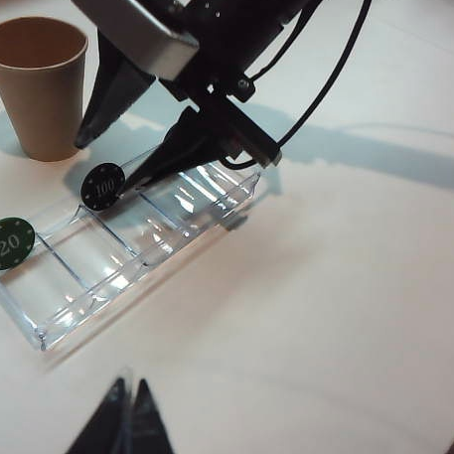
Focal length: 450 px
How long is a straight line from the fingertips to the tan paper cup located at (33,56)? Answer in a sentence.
From the end effector fingertips to the tan paper cup located at (33,56) it is 331 millimetres.
